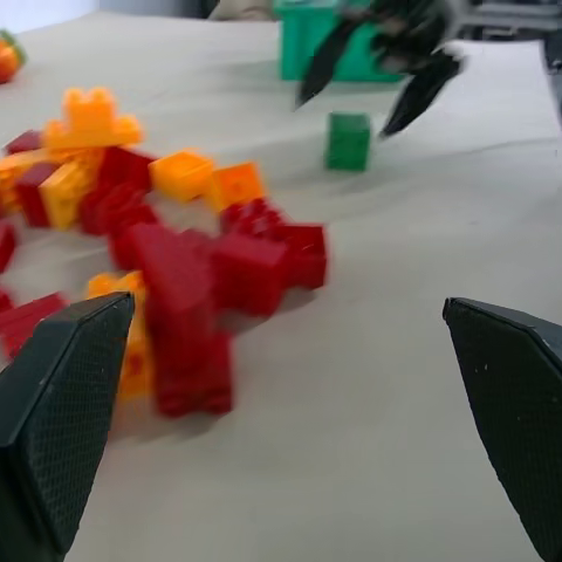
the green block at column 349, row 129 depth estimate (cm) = 33.2
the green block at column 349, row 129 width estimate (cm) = 3.1
